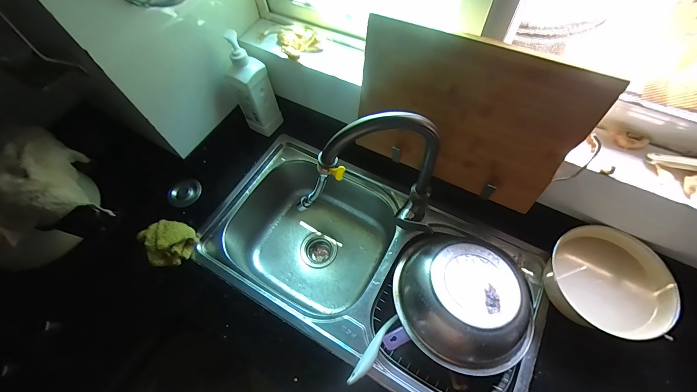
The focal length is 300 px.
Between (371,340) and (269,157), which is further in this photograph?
(269,157)

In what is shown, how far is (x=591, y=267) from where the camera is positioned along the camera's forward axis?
1.937 feet

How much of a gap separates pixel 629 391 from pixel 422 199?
507 millimetres

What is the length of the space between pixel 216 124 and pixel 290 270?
1.527 feet

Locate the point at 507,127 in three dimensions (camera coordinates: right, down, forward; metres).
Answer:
(0.280, -0.120, 0.530)

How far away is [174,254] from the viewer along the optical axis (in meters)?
0.710

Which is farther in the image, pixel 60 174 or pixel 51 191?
pixel 60 174

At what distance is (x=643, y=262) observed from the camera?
1.892 ft

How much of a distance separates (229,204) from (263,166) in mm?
140

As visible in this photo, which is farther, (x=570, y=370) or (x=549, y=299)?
(x=549, y=299)

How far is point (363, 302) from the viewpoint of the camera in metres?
0.667

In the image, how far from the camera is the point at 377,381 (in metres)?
0.575

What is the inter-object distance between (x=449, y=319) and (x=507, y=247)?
10.67 inches

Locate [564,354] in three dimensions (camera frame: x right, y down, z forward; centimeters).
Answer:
(40.6, 30.0, 56.7)

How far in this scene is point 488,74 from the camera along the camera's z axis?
1.604ft

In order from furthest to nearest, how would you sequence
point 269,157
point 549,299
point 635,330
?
point 269,157 → point 549,299 → point 635,330

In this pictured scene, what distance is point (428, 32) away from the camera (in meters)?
0.481

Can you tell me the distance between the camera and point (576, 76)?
1.431ft

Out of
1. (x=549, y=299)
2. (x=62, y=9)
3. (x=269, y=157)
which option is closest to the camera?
(x=62, y=9)

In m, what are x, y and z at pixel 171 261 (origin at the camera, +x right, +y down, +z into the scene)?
(-0.418, 0.154, 0.714)

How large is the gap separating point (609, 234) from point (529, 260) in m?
0.152

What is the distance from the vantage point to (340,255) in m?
0.909

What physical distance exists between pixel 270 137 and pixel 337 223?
13.08 inches
